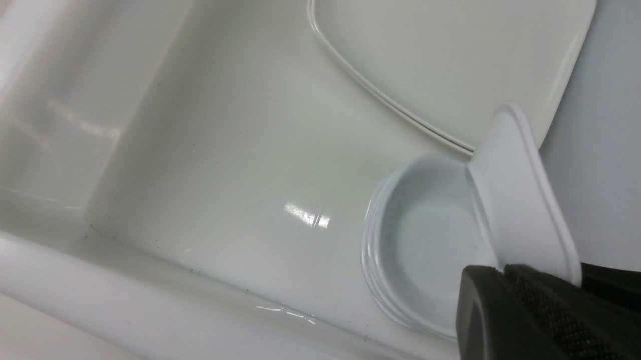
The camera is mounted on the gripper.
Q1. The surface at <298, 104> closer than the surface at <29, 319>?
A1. No

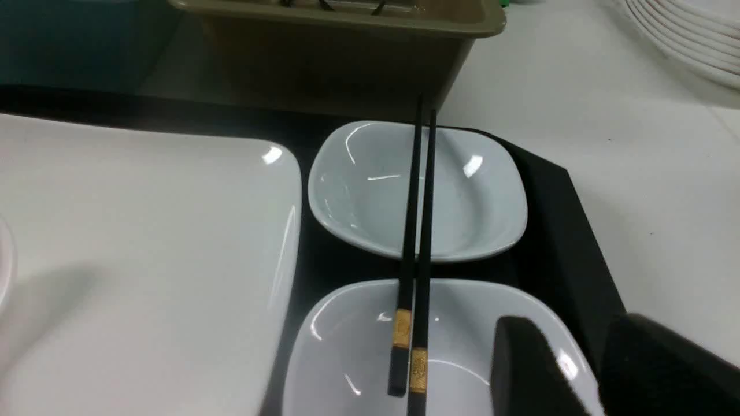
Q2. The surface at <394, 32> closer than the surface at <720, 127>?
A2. Yes

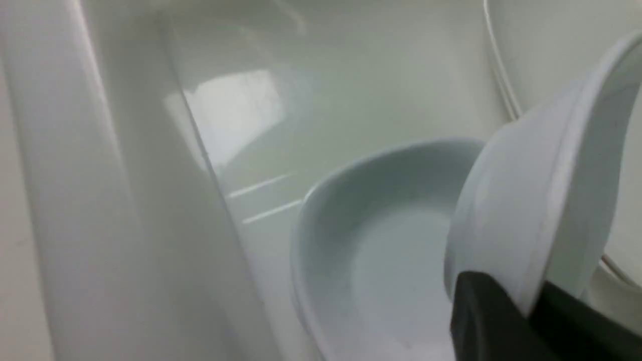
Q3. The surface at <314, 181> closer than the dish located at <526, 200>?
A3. No

